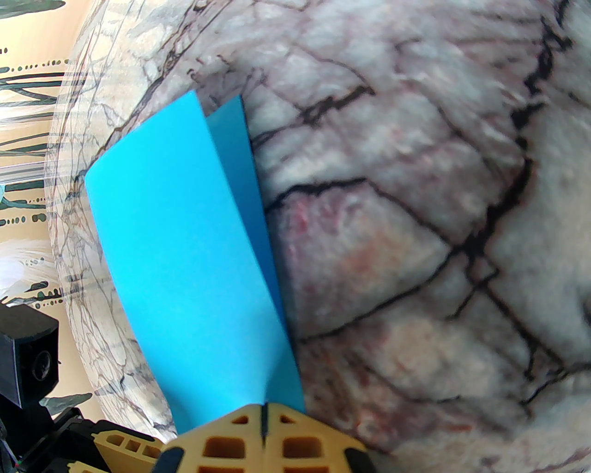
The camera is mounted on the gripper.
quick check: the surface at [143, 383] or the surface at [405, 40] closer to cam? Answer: The surface at [405, 40]
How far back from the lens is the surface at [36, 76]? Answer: Approximately 0.320 m
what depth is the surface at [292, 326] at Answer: Approximately 0.080 m
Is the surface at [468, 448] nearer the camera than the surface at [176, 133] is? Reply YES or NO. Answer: YES
